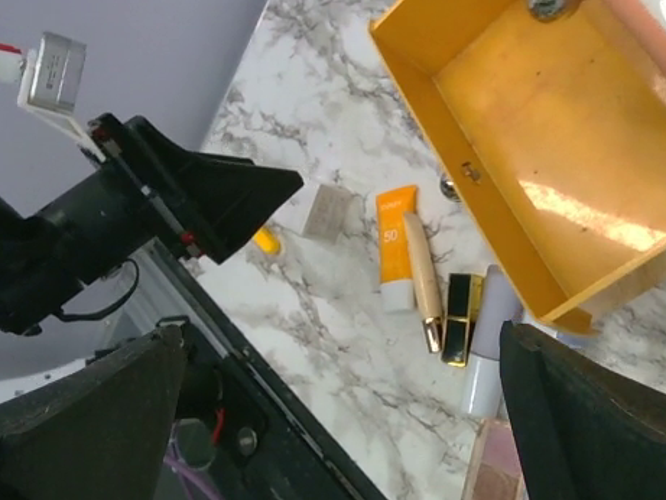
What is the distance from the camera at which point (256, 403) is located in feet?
2.04

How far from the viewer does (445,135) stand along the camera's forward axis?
345 mm

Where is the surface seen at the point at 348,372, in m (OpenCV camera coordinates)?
(0.016, 0.119, 0.549)

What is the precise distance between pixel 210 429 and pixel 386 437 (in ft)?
0.83

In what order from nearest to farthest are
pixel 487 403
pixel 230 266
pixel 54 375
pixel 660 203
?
pixel 660 203 < pixel 487 403 < pixel 54 375 < pixel 230 266

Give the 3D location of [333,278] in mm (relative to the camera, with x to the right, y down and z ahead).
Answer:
(1, 29, 583)

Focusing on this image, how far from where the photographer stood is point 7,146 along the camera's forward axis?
2.271ft

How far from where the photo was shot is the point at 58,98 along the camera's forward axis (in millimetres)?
315

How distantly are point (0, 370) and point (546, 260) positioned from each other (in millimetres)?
799

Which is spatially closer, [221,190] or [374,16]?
[221,190]

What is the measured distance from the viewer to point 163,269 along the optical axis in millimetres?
799

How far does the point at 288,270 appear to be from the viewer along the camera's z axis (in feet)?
2.06

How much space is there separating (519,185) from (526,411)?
0.818 ft

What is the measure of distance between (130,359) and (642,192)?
284 mm

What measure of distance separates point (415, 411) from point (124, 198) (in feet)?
0.99

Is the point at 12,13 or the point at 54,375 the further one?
the point at 12,13

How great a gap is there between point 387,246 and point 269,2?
1.323ft

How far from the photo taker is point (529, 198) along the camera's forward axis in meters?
0.34

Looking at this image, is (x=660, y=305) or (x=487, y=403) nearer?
(x=660, y=305)

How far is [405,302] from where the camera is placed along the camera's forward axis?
49.5 centimetres

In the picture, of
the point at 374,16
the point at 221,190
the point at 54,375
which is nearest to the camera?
the point at 221,190

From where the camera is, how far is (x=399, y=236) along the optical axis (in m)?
0.51

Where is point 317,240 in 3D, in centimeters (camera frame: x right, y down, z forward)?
(-1.6, -1.0, 60.7)
